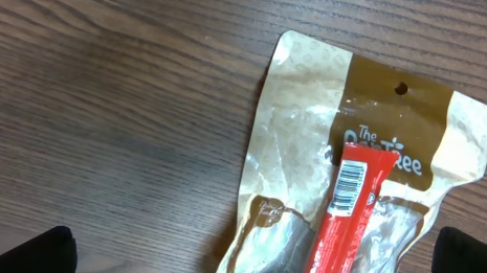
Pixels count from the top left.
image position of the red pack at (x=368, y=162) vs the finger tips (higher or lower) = Higher
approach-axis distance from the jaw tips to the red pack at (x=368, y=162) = 87 mm
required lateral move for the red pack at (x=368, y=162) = Right
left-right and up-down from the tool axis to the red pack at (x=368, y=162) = Right: 65 mm; down: 27 mm
